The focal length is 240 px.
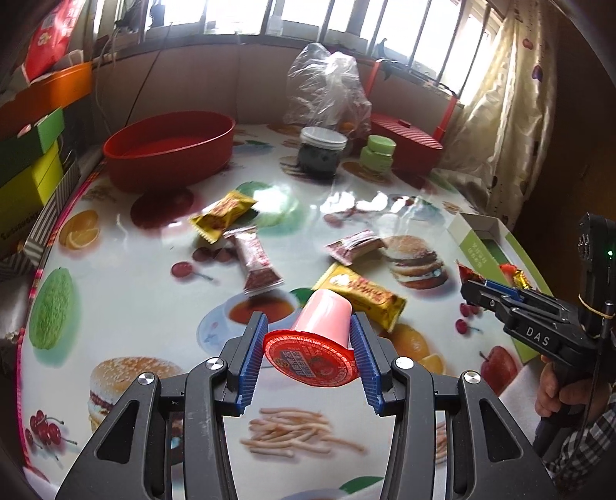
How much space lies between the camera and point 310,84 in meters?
0.36

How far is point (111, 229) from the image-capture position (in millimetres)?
201

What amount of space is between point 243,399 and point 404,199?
37.6cm

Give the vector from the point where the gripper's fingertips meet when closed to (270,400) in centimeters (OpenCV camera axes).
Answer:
(-2.4, 6.3, 1.0)

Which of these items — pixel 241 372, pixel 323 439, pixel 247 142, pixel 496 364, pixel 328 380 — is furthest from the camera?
pixel 247 142

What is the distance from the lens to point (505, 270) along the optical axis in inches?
9.37

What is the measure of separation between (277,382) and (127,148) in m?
0.43

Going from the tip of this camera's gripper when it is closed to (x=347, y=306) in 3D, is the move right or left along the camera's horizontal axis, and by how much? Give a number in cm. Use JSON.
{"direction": "right", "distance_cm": 2.2}

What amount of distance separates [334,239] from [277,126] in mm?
374

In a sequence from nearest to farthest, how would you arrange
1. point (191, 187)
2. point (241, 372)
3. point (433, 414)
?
point (433, 414) < point (241, 372) < point (191, 187)

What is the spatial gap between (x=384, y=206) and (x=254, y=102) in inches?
15.38

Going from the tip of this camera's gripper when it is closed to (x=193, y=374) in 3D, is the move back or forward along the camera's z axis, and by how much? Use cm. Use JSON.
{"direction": "back", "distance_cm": 6.2}

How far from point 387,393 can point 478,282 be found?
0.559 feet

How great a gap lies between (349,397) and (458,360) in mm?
123

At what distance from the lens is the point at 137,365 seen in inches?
5.08

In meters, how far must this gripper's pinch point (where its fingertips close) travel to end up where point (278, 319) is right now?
0.06

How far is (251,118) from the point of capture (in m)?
0.48

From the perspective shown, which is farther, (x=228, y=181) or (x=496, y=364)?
(x=228, y=181)

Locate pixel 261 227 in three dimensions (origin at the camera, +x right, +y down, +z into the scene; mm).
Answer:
(-47, -33, 249)

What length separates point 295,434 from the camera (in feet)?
0.42

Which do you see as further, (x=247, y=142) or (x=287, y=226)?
(x=247, y=142)

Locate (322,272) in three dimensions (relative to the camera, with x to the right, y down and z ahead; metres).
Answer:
(0.016, 0.013, 0.225)

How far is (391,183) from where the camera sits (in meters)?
0.39

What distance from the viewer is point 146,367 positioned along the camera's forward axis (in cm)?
13.1

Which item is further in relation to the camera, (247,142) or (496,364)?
(247,142)

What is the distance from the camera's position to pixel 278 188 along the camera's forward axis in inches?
11.96

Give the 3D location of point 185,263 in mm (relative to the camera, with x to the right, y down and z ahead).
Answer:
(-111, 4, 199)
